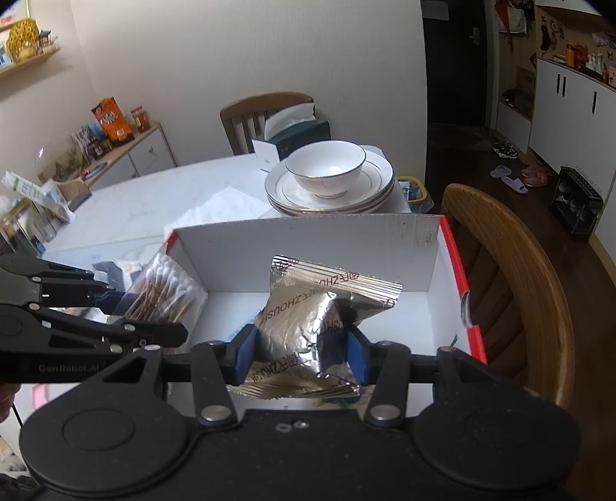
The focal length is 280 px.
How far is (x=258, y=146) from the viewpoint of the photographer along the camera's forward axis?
0.55 metres

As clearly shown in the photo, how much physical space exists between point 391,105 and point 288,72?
0.48 meters

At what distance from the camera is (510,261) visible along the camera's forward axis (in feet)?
1.08

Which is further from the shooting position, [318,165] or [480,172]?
[480,172]

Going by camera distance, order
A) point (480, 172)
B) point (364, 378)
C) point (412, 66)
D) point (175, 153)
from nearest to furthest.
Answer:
1. point (364, 378)
2. point (412, 66)
3. point (175, 153)
4. point (480, 172)

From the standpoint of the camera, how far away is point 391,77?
99.7 cm

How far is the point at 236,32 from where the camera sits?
0.90 metres

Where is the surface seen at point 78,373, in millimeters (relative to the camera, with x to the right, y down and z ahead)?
(-105, 52, 97)

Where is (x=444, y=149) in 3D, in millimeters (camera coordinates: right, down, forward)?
(1210, -965, 2087)

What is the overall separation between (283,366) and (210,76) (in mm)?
1352

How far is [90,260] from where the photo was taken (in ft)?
1.62

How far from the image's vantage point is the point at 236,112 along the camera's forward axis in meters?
1.15

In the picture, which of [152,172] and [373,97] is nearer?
[373,97]

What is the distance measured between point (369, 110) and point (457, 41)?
191.3 centimetres

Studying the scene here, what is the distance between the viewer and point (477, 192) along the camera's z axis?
1.260ft

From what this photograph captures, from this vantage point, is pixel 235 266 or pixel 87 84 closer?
pixel 235 266

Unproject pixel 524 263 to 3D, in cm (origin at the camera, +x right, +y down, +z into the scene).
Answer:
(29.3, -0.1, 29.4)

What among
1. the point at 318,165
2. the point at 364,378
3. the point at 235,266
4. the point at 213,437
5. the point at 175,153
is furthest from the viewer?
the point at 175,153

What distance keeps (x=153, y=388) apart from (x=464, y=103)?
3.17 m

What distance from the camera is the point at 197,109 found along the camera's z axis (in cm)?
117.8

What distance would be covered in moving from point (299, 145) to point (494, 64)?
9.056 ft

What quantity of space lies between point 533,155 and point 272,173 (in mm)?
2456

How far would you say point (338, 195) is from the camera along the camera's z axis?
0.40m
